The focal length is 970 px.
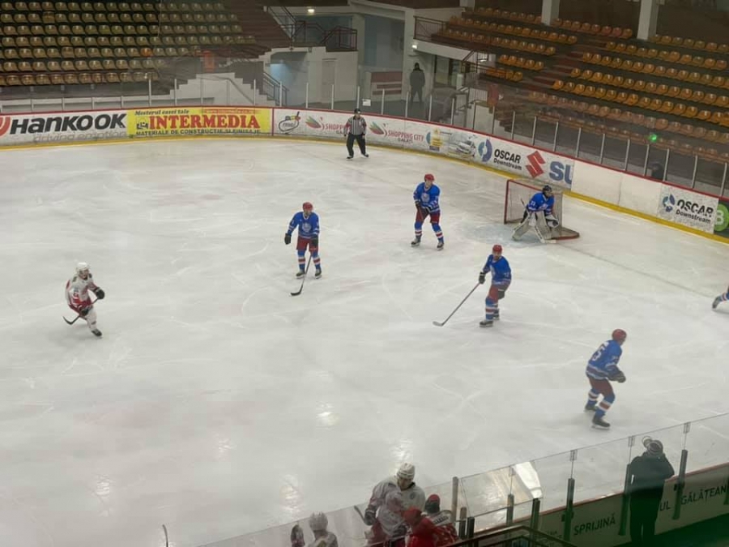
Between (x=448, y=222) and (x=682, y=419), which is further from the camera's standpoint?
(x=448, y=222)

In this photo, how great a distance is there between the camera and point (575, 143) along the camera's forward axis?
20922 millimetres

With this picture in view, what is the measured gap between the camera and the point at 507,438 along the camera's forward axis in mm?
10367

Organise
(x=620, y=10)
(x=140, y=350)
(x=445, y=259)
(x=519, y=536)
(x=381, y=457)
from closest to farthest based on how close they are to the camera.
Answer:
(x=519, y=536), (x=381, y=457), (x=140, y=350), (x=445, y=259), (x=620, y=10)

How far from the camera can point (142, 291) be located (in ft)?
46.2

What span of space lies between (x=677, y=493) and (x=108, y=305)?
8.30 meters

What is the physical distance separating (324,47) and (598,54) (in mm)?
8255

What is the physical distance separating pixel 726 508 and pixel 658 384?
3246 millimetres

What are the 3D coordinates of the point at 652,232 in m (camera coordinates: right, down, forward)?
(5.37, -0.77, 18.14)

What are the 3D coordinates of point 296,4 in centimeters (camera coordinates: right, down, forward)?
(-220, -864, 3122)

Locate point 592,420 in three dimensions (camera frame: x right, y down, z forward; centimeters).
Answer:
(253, 163, 1079)

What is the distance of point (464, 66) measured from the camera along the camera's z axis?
90.3ft

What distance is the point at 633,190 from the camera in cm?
1933

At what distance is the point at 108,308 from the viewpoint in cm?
1345

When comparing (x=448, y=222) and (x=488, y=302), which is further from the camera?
(x=448, y=222)

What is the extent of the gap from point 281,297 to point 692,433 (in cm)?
714

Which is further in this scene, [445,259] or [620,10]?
[620,10]

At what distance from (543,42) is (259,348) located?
738 inches

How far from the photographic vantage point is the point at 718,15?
82.6ft

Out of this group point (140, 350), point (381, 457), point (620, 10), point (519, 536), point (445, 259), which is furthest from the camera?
point (620, 10)

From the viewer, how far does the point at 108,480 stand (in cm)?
931

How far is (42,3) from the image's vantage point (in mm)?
27391

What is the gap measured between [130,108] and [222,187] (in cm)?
514
